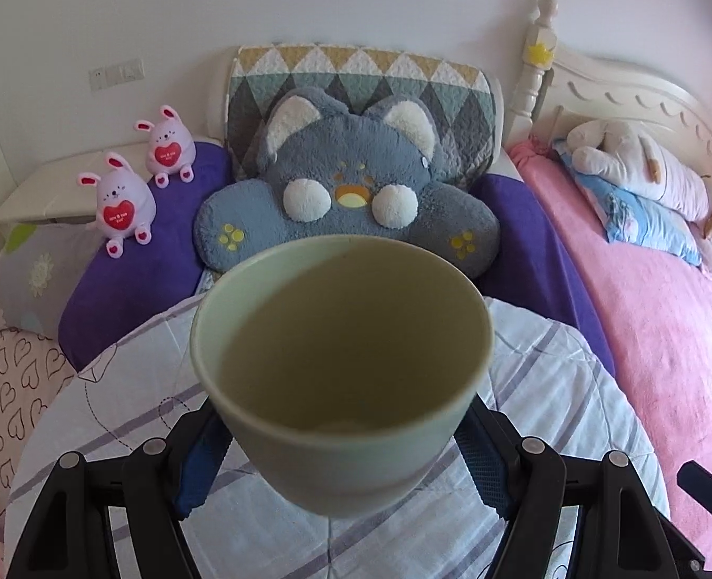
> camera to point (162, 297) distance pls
~0.463 meters.
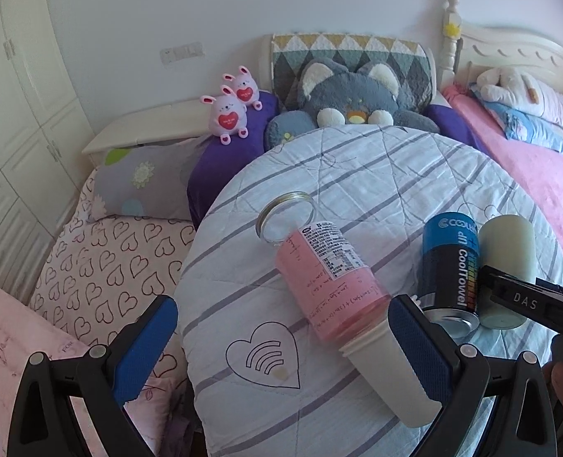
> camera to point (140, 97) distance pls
~1.226 meters.
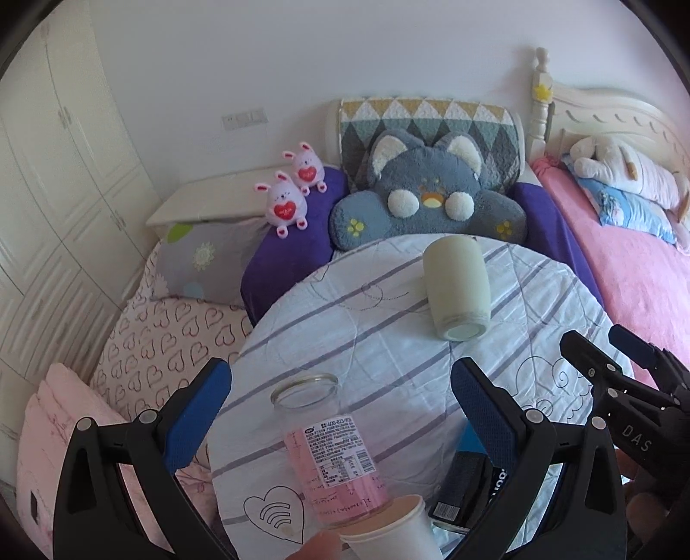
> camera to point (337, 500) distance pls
~0.145 meters.
